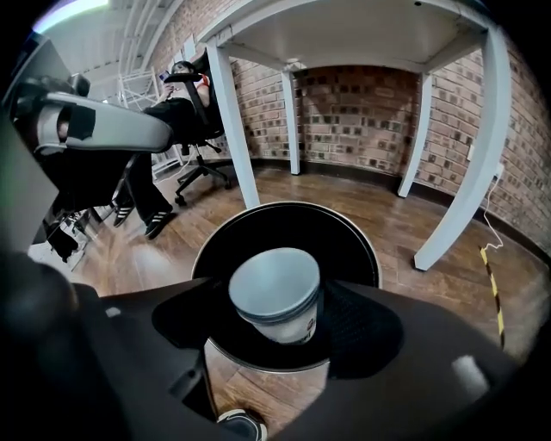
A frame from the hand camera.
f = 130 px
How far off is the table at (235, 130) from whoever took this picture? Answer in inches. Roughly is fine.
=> 15 inches
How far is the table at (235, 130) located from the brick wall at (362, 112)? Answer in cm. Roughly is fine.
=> 64 centimeters
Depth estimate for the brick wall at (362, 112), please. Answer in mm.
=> 479 millimeters
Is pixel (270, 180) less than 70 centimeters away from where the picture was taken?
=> no
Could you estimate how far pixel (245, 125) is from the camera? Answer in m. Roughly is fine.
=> 0.91 meters
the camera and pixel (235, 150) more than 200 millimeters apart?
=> yes
